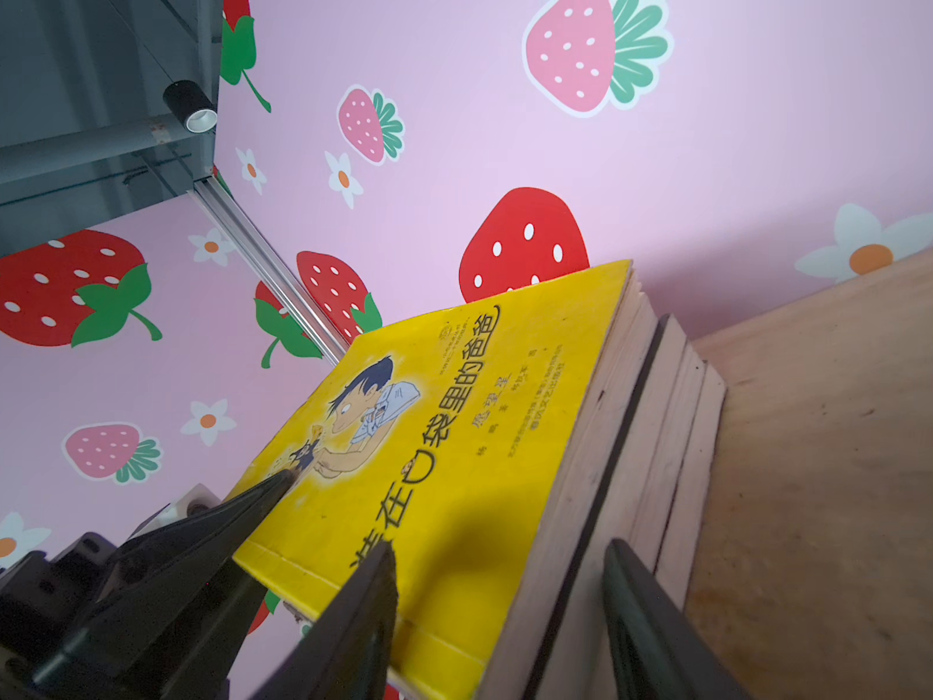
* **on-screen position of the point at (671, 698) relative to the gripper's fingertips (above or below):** below
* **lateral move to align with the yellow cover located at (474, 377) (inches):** 0.5 left
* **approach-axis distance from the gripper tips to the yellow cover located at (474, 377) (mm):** 69
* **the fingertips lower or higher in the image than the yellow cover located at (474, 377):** lower
